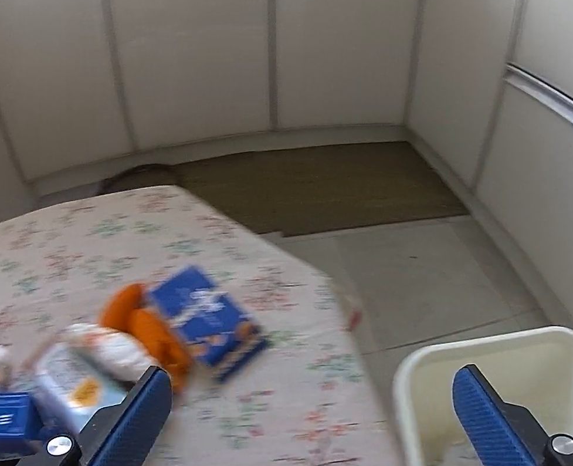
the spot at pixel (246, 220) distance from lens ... 831 millimeters
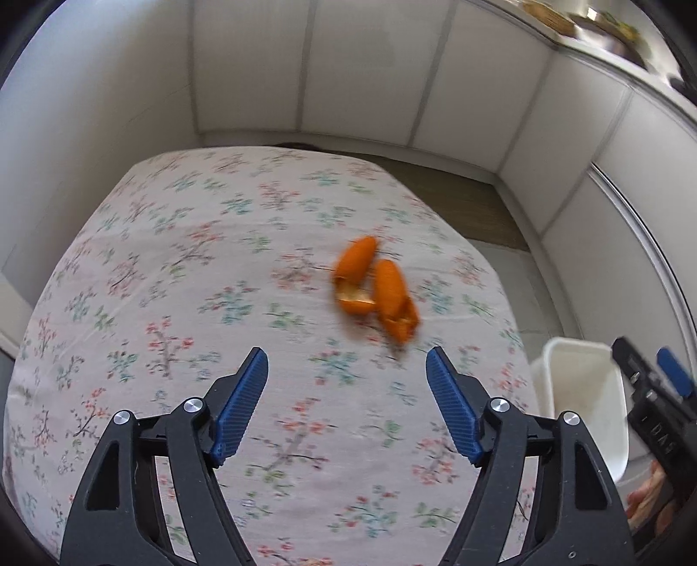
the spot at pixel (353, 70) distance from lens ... 640 millimeters
